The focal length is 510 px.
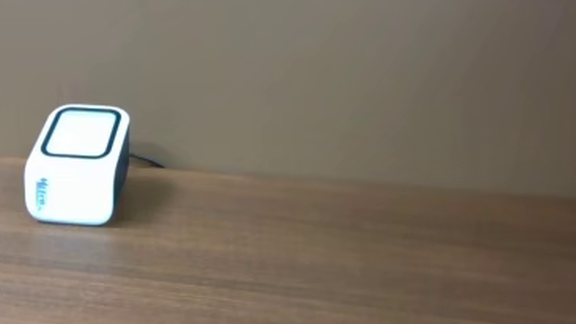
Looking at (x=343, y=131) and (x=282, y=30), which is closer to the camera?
(x=282, y=30)

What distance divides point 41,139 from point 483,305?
0.44 meters

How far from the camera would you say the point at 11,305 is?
0.36 metres

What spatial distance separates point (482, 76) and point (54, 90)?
486 millimetres

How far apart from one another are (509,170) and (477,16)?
0.19 metres

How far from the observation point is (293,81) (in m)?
0.59

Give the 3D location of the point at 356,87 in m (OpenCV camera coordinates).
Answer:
(0.073, -0.083, 0.598)

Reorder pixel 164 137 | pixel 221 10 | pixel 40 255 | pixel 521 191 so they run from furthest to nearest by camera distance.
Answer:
pixel 521 191, pixel 164 137, pixel 221 10, pixel 40 255

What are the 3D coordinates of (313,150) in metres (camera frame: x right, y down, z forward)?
(0.028, -0.013, 0.625)

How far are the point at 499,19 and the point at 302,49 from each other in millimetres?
202

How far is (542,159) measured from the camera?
644 mm

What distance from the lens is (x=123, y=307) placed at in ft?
1.24

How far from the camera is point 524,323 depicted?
1.416 feet

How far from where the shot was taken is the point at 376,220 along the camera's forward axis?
56.2 centimetres

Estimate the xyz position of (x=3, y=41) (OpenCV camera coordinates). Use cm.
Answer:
(-32.9, -14.1, 55.2)

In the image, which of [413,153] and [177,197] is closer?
[177,197]

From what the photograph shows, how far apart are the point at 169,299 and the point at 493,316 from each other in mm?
260

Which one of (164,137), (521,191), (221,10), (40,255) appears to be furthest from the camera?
(521,191)

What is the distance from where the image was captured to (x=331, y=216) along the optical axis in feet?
1.84

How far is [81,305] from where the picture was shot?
0.37 meters

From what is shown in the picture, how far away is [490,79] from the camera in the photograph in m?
0.60

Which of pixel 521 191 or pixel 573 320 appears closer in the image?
pixel 573 320

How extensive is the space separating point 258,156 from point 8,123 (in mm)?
315
